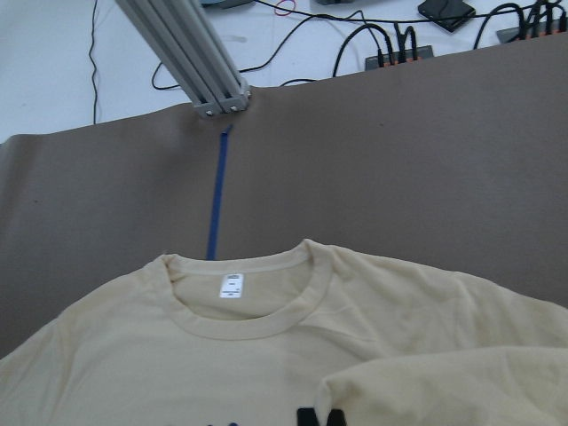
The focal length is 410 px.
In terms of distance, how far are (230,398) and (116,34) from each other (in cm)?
81.0

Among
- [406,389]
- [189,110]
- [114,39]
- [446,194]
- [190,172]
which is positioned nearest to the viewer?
[406,389]

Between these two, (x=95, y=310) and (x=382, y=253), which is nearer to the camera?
(x=382, y=253)

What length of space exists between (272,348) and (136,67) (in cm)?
65.5

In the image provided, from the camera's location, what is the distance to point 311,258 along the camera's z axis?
39.2 centimetres

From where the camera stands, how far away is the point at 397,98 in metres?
0.442

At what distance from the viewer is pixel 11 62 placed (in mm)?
961

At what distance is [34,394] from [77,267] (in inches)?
5.41

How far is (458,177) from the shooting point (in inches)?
15.04

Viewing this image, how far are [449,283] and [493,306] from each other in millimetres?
37

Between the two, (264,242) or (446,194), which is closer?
(446,194)

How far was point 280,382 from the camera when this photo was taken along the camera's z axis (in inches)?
13.79

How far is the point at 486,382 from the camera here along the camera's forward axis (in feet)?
0.779

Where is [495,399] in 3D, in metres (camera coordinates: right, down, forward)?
(0.120, 0.108, 0.234)

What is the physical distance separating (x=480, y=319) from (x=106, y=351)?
1.155ft

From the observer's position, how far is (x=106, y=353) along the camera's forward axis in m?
0.415

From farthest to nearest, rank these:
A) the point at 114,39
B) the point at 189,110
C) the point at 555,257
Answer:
1. the point at 114,39
2. the point at 189,110
3. the point at 555,257

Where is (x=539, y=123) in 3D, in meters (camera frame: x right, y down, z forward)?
(0.236, -0.082, 0.380)

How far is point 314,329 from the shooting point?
0.361 metres

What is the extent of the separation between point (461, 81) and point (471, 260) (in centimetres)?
19.6

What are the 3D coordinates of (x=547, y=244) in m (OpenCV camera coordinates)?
(0.213, 0.027, 0.333)

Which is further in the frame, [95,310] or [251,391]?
[95,310]

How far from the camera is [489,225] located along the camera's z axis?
35.4cm
